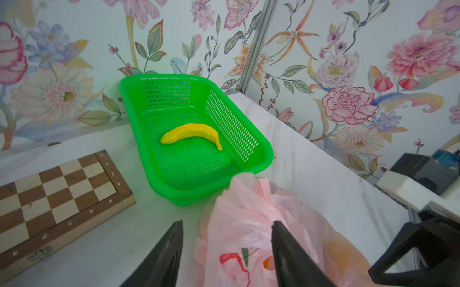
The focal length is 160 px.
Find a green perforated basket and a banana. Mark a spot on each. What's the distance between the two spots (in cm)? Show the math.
Green perforated basket: at (189, 169), depth ≈ 37.9 cm
Banana: at (190, 129), depth ≈ 43.3 cm
Gap across the image ≈ 9.1 cm
Depth gap = 43.3 - 37.9 = 5.4 cm
Total distance = sqrt(gap across the image^2 + depth gap^2) = sqrt(9.1^2 + 5.4^2) = 10.6 cm
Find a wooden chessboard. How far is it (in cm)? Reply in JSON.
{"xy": [56, 203], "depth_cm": 24.3}
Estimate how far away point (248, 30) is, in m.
0.644
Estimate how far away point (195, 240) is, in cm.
28.5
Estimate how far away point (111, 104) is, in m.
0.432
